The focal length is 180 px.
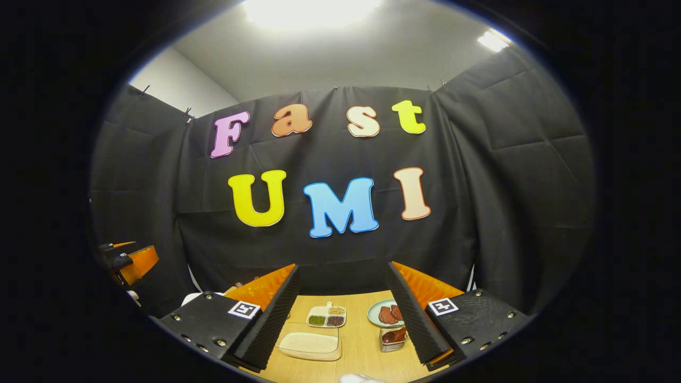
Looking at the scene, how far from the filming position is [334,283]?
781mm

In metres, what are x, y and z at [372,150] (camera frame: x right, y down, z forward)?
(0.164, -0.268, 0.874)

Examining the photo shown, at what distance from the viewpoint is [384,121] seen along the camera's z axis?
910 mm

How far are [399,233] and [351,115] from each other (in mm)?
790

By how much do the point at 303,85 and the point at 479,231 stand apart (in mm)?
2660

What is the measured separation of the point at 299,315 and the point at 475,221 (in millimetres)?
990

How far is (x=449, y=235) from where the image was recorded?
2.506 ft

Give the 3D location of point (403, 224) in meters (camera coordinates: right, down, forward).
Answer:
(0.310, 0.173, 0.820)

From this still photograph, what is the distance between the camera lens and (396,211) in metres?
0.833

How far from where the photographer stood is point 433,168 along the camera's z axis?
85.9cm

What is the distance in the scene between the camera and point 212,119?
80.9 cm

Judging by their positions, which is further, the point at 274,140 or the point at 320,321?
the point at 274,140

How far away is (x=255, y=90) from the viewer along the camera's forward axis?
1.787 meters

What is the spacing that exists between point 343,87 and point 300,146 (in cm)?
58.0

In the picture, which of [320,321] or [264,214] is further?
[264,214]

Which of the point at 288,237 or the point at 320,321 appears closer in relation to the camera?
the point at 320,321

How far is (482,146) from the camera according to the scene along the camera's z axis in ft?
2.222

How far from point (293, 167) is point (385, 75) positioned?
213.6 centimetres

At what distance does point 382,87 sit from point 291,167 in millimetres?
906

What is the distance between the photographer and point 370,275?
0.788m

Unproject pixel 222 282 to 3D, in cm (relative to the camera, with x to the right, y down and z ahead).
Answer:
(-74.0, 61.7, 73.0)
